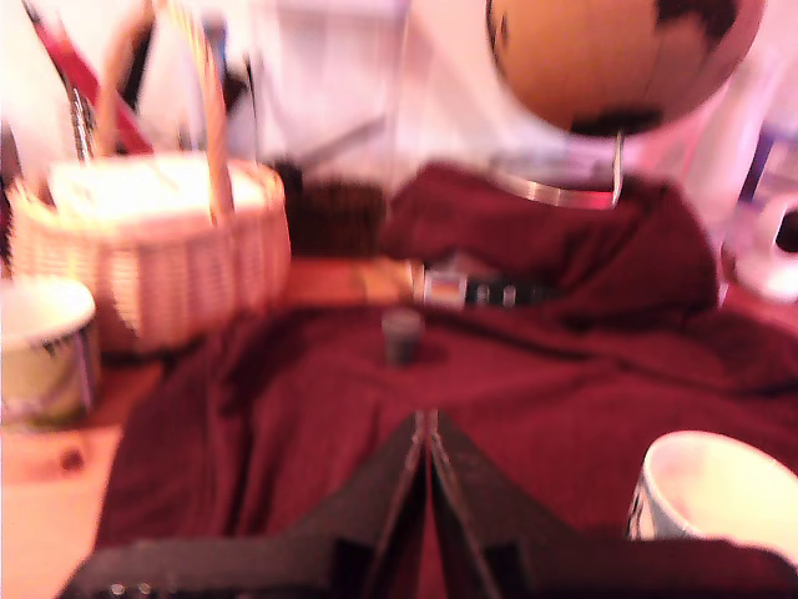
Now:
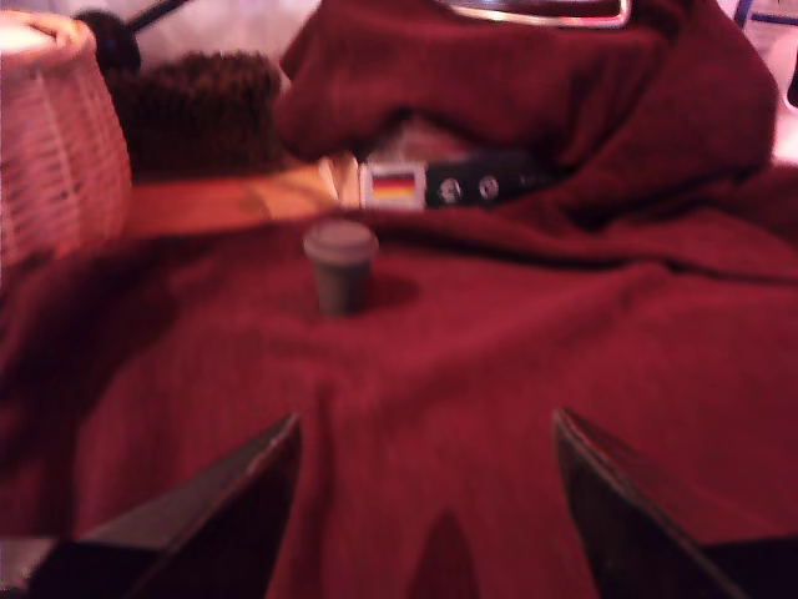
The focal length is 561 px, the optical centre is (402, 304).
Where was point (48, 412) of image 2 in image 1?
[243, 392]
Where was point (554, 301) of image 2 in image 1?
[531, 377]
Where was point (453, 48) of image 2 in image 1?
[490, 213]
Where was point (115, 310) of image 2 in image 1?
[276, 344]
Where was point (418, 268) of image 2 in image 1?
[452, 343]
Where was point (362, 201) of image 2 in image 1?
[424, 294]
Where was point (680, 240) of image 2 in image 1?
[636, 349]
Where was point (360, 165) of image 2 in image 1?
[426, 271]
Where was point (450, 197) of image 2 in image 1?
[482, 296]
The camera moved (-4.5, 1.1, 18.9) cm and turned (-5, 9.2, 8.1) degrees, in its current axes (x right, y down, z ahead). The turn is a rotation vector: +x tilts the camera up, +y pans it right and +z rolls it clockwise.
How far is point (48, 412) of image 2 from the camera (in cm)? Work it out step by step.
In image 1: (243, 392)
Lens distortion: small
With the camera's turn undone = (243, 392) rotated by (5, -9.2, -8.1) degrees = (155, 375)
Parallax in x = 155 − 48 = 107 px
Pixels from centre = 155 − 402 = -247 px
Depth = (focal length × move right − pixels from centre × move ahead) / parallax = (561 × (-4.5) − (-247) × 18.9) / 107 = (-2524.5 − (-4668.3)) / 107 = 2143.8 / 107 = 20.0 cm
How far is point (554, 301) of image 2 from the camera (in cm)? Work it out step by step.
In image 1: (531, 377)
Lens distortion: small
With the camera's turn undone = (531, 377) rotated by (5, -9.2, -8.1) degrees = (444, 315)
Parallax in x = 444 − 554 = -110 px
Pixels from centre = 444 − 402 = 42 px
Depth = (focal length × move right − pixels from centre × move ahead) / parallax = (561 × (-4.5) − 42 × 18.9) / (-110) = (-2524.5 − 793.8) / (-110) = -3318.3 / (-110) = 30.2 cm
